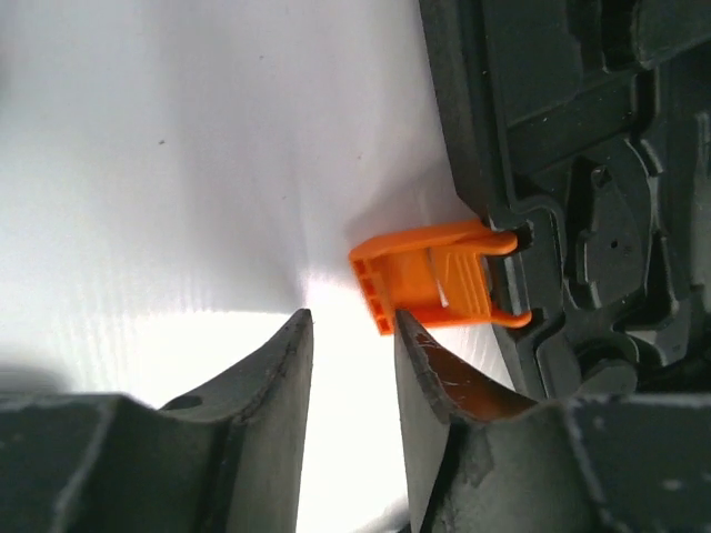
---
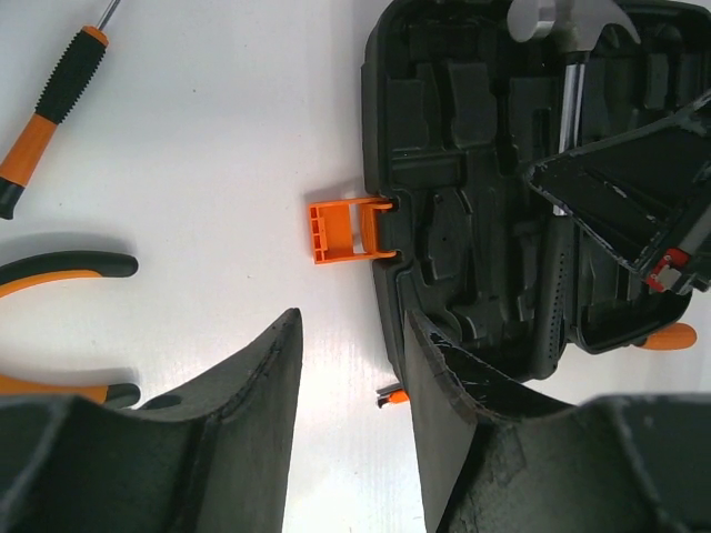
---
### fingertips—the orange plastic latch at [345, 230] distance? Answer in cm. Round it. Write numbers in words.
Twelve centimetres

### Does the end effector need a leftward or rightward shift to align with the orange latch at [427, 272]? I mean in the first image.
Right

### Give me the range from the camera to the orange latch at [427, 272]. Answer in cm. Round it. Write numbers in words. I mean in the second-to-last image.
Fifteen centimetres

